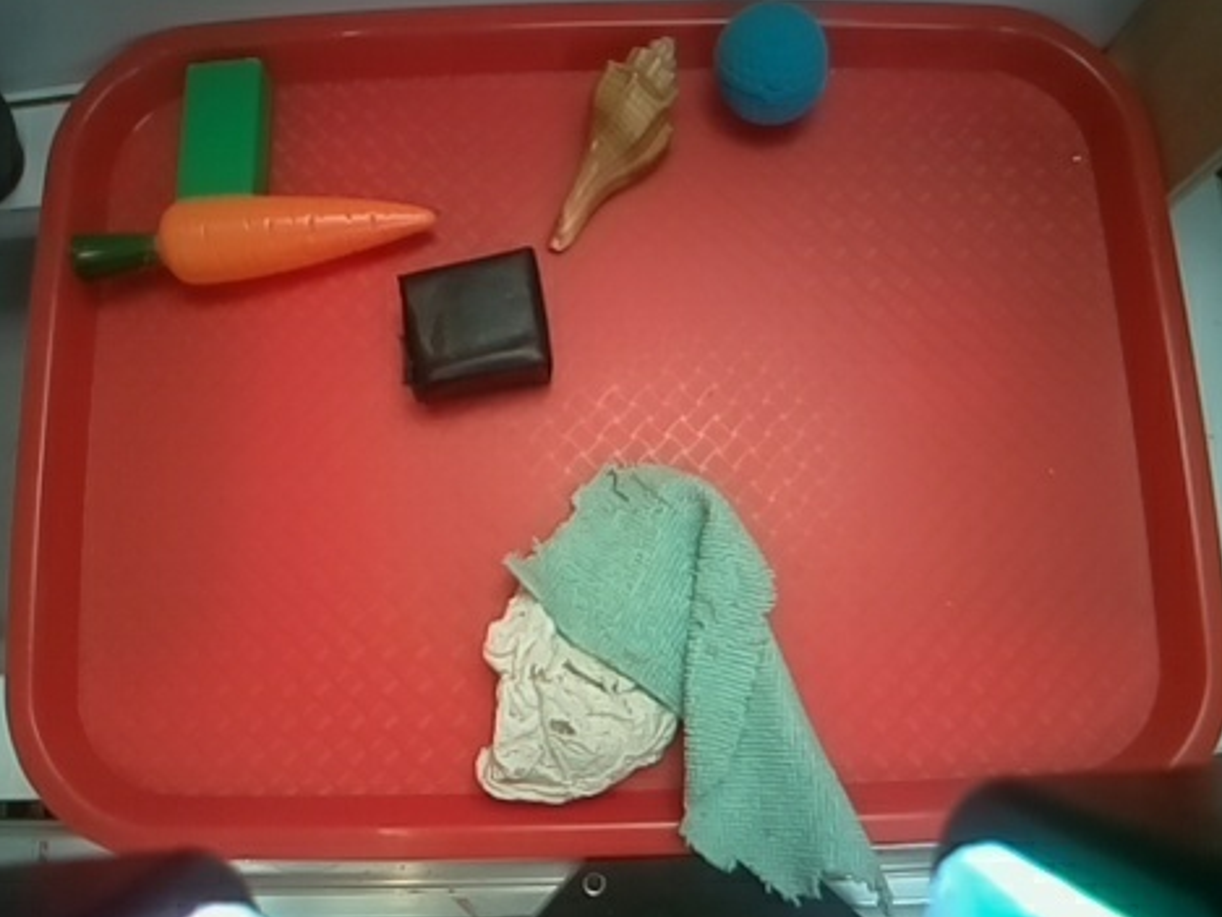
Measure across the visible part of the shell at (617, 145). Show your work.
True size ≈ 2.5 cm
Endpoints: (588, 137), (658, 158)
Size in the image = √((658 - 588)² + (158 - 137)²) = 73 px
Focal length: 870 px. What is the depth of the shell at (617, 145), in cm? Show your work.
Distance from the camera = focal length × true size / size in the image = 870 × 2.5 / 73 = 29.8 cm
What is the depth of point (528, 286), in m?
0.276
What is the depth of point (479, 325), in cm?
27.4
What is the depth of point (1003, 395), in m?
0.297
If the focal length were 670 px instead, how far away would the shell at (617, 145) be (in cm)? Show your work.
Distance from the camera = focal length × true size / size in the image = 670 × 2.5 / 73 = 22.9 cm
